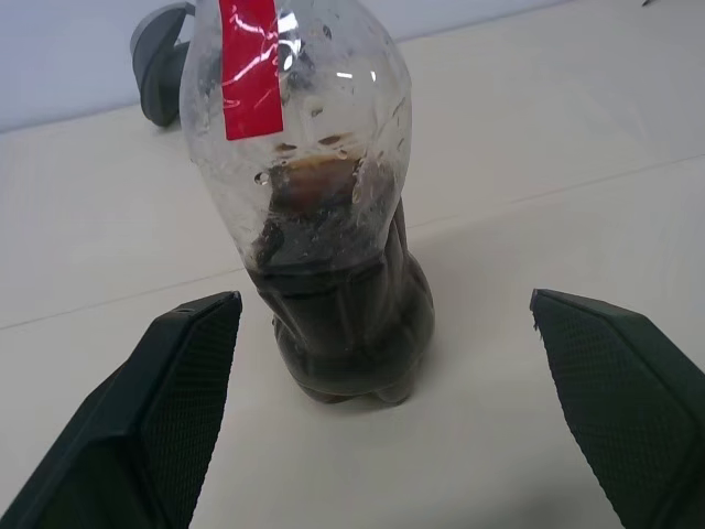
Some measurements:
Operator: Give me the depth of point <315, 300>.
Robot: About 107 mm
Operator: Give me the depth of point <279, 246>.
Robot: About 100 mm
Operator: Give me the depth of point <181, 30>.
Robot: About 364 mm
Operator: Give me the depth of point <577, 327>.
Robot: About 83 mm
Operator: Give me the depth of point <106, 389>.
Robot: About 64 mm
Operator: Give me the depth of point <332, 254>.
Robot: About 101 mm
